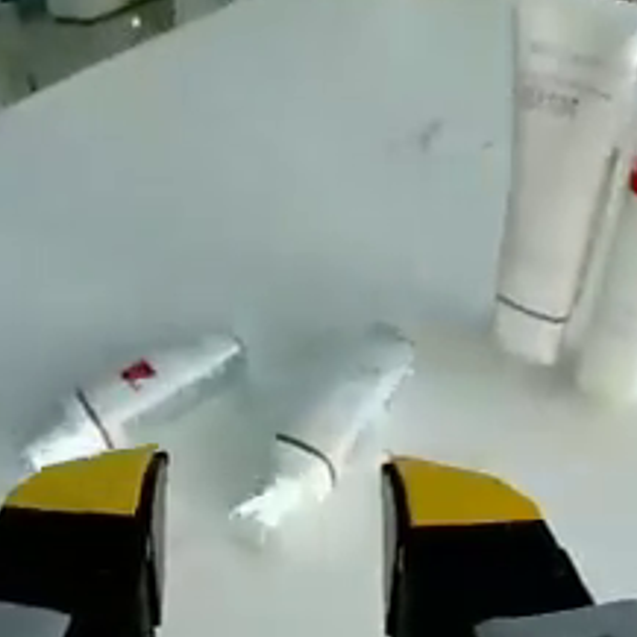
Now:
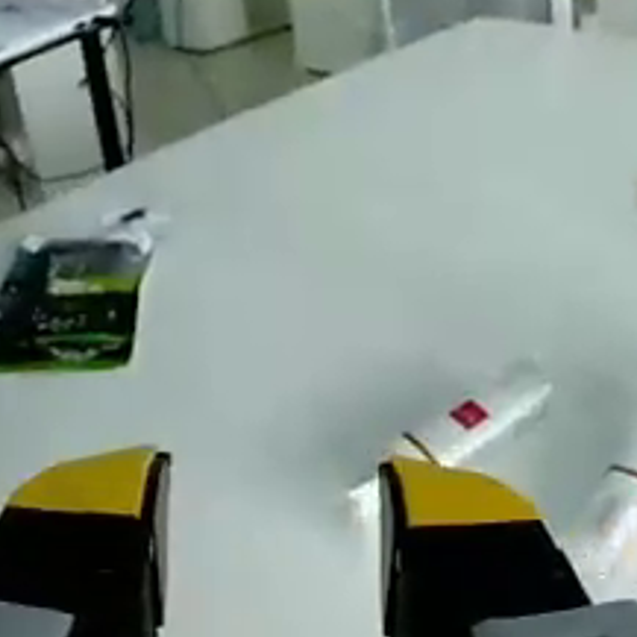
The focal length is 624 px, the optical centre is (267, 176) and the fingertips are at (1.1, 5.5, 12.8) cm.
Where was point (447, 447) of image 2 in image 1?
[111, 408]
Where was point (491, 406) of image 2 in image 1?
[162, 367]
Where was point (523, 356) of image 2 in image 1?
[226, 317]
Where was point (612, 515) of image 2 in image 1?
[269, 490]
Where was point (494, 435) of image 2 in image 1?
[165, 398]
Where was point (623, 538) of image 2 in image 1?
[280, 516]
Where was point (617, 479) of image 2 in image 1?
[283, 451]
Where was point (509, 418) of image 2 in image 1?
[182, 380]
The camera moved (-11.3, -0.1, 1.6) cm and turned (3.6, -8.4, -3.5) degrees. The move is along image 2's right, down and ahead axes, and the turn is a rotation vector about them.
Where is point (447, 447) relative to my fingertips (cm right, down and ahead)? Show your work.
Match in image 1: (111, 408)
Lens distortion: too large to triangulate
Depth ≈ 23.9 cm
Right of the camera ≈ 7.6 cm
Down from the camera ≈ 11.5 cm
From the fingertips = (right, down, depth) - fingertips = (7.6, 11.5, 23.9) - (1.1, 5.5, 12.8) = (6.5, 6.0, 11.1) cm
If I closed now, would that point be between the fingertips? no
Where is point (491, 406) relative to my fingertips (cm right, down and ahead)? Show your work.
Match in image 1: (162, 367)
Lens distortion: too large to triangulate
Depth ≈ 25.5 cm
Right of the camera ≈ 10.1 cm
Down from the camera ≈ 10.4 cm
From the fingertips = (right, down, depth) - fingertips = (10.1, 10.4, 25.5) - (1.1, 5.5, 12.8) = (9.0, 4.9, 12.7) cm
If I closed now, would that point be between the fingertips? no
